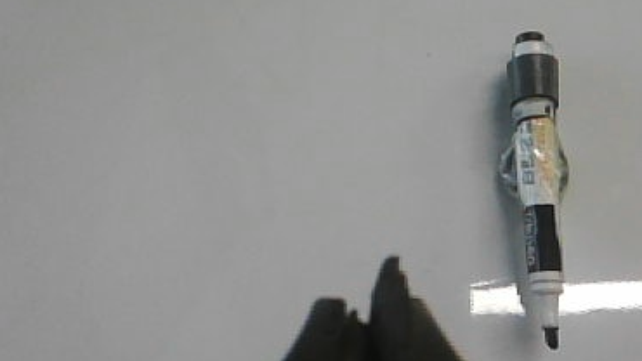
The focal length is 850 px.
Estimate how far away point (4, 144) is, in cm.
40.2
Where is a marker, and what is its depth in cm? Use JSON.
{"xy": [531, 68], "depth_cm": 37.1}
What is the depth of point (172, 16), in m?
0.416
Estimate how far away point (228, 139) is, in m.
0.399
